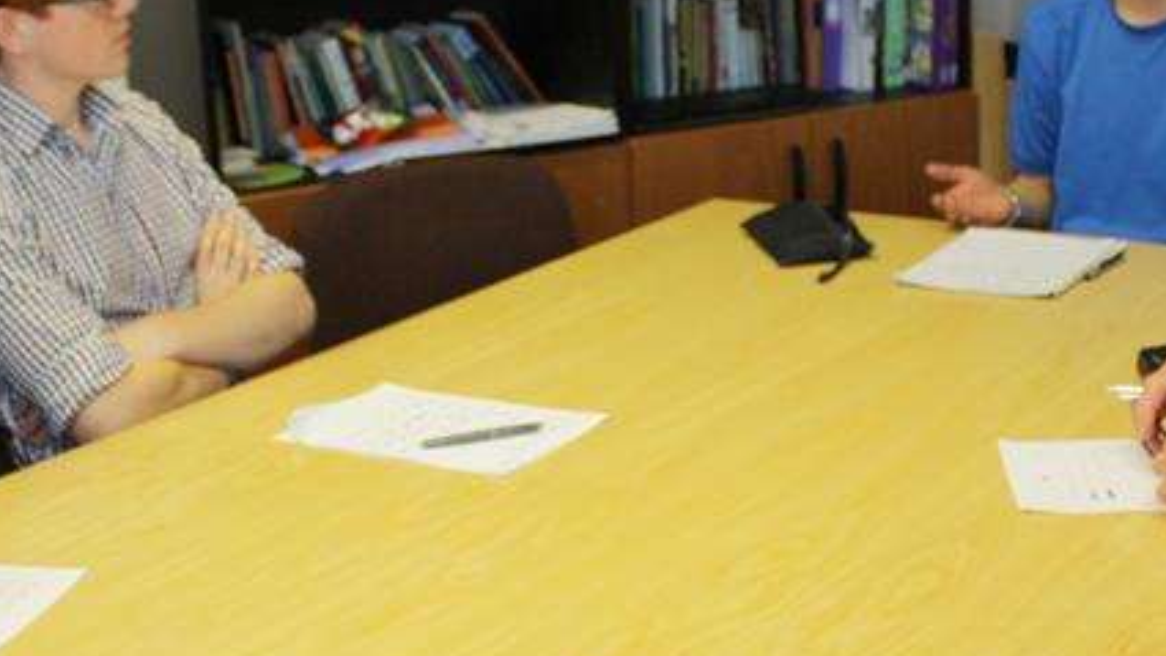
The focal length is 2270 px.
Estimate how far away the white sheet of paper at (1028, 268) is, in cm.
305.7
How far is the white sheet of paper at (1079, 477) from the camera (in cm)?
227.3
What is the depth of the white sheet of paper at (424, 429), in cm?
252.5
